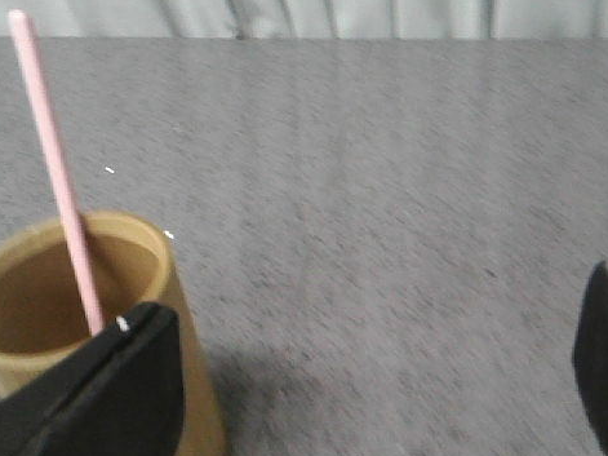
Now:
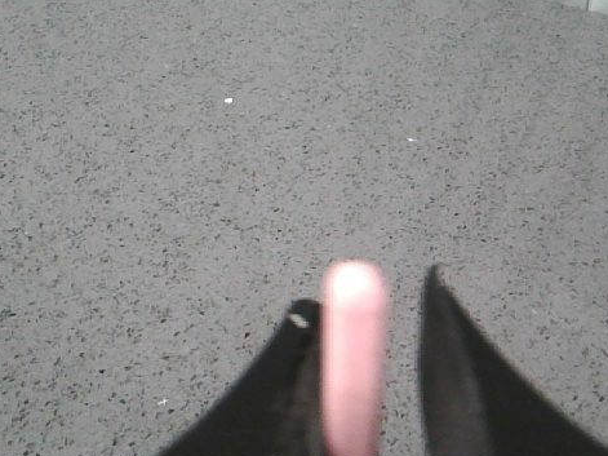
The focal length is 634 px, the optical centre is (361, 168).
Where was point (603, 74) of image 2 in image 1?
[305, 68]
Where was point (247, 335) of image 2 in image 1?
hidden
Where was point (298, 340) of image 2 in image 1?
on the gripper
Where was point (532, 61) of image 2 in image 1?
[258, 71]
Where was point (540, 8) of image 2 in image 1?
[263, 42]
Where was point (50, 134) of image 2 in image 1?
out of view
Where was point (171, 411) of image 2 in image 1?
hidden
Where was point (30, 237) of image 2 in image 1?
out of view
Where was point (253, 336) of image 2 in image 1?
hidden
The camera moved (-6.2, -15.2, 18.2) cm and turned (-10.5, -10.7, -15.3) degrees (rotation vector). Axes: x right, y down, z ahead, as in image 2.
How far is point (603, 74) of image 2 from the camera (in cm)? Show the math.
Match in image 1: (305, 68)
Lens distortion: small
Without the rotation = (305, 68) rotated by (10.5, 10.7, 15.3) degrees = (469, -52)
Parallax in x = 469 - 603 = -134 px
Pixels from centre = 469 - 361 = 108 px
Depth = (focal length · move right - pixels from centre · move ahead) / parallax = (634 · (-6.2) - 108 · 18.2) / (-134) = (-3930.8 - 1965.6) / (-134) = -5896.4 / (-134) = 44.0 cm
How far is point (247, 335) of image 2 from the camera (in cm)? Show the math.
Match in image 1: hidden, so can't triangulate
Depth ≈ 30.5 cm
